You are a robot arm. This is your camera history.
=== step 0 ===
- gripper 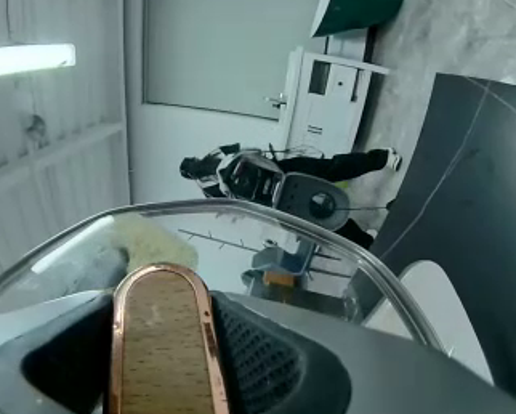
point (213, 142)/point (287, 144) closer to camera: Point (287, 144).
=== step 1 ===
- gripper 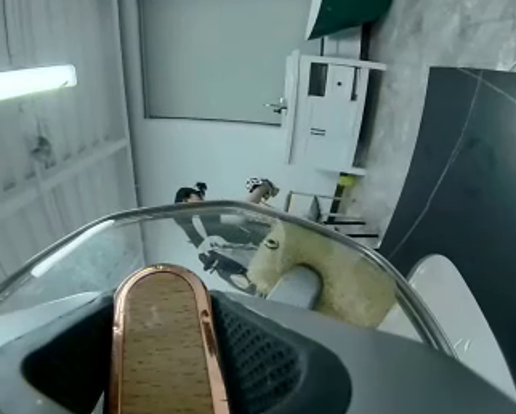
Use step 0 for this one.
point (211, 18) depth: 2.2 m.
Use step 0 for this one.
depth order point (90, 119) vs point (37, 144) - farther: Point (90, 119).
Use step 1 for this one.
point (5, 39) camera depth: 0.9 m.
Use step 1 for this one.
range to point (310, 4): 2.1 m.
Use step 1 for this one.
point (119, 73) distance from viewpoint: 2.2 m.
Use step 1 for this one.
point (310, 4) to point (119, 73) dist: 2.3 m.
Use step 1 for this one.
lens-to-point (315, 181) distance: 3.0 m.
